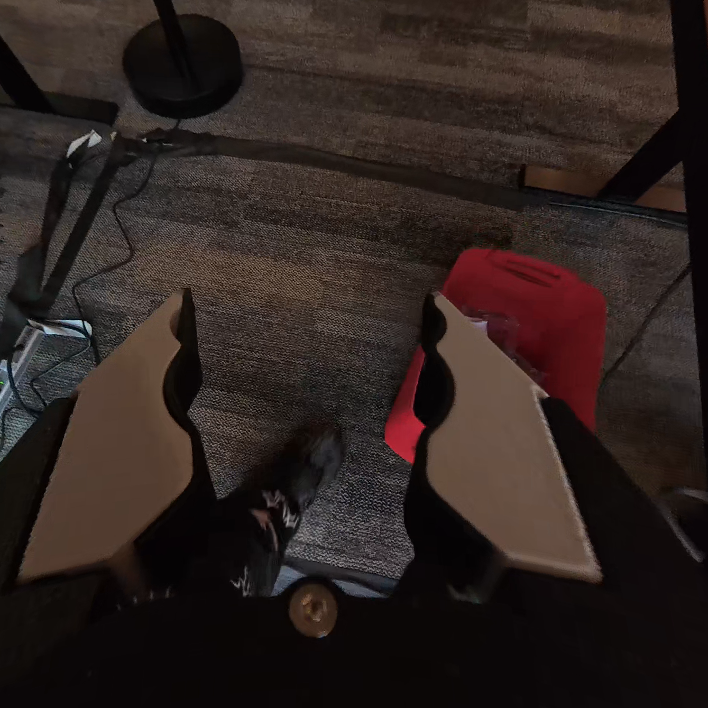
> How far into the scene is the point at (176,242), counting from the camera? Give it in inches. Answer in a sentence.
The estimated depth of the point at (176,242) from the camera is 45.5 inches.
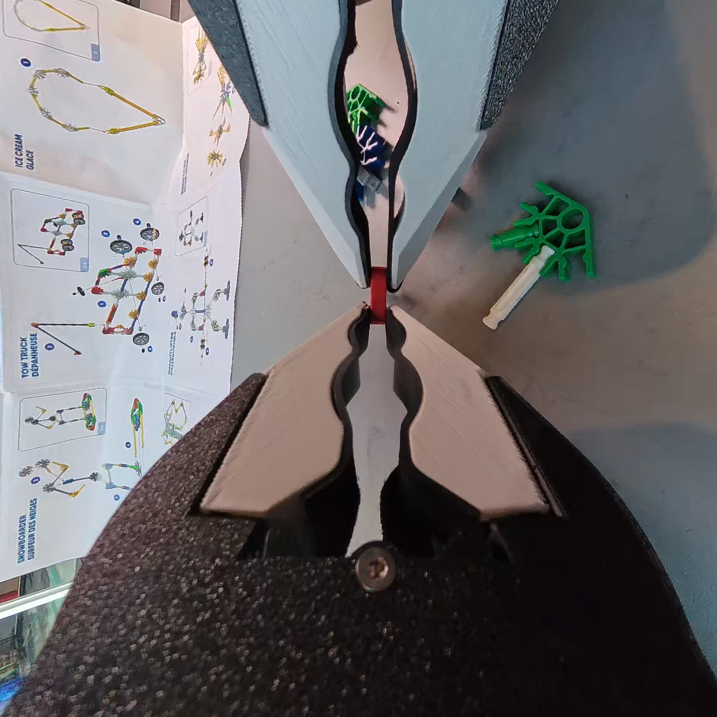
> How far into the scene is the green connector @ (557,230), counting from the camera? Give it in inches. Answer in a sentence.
The estimated depth of the green connector @ (557,230) from the camera is 4.3 inches.
